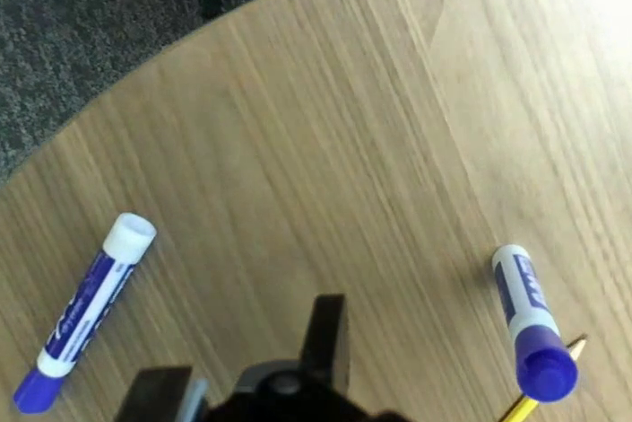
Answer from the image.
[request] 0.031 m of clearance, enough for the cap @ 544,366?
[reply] yes
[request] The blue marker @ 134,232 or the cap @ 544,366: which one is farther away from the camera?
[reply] the blue marker
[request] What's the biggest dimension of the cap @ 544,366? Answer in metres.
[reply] 0.026 m
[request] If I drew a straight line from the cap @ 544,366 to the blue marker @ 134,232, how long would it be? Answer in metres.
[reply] 0.209 m
